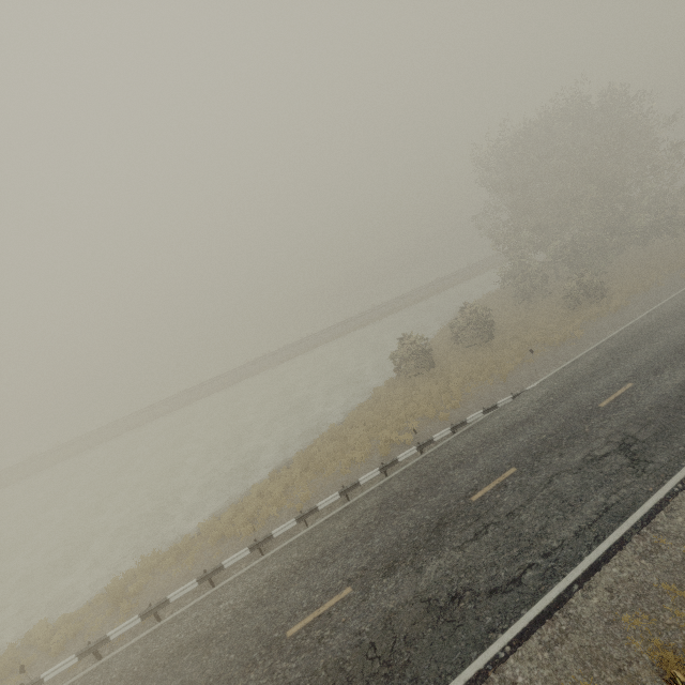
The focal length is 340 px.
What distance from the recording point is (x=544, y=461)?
512 inches

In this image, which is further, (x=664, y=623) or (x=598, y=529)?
(x=598, y=529)

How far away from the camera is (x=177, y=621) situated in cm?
1213

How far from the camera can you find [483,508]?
12.0m

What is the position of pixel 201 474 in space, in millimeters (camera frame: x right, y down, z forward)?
(-9554, 8973, 23250)

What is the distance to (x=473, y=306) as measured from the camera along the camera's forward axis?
2561 cm

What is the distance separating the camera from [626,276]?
28234 mm

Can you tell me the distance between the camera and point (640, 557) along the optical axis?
9188 millimetres

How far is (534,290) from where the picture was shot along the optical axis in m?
30.6

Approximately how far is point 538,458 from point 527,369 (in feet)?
27.2

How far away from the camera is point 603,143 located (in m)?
26.9

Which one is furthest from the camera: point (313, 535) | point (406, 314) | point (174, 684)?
point (406, 314)

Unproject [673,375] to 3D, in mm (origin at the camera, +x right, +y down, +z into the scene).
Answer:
(14515, 1430, 15008)

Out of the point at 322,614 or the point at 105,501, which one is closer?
the point at 322,614

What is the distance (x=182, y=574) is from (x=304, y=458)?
7.48 m

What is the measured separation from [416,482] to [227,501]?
427 inches

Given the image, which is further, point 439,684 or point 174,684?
point 174,684

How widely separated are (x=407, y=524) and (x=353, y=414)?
9968 mm

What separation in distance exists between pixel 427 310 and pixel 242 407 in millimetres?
24146

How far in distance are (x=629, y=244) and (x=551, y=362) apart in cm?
1849

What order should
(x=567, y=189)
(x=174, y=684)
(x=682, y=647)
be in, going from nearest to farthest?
(x=682, y=647) < (x=174, y=684) < (x=567, y=189)

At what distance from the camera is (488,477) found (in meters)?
13.2

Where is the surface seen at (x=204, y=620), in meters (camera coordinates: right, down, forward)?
(-4.71, 9.52, 11.73)
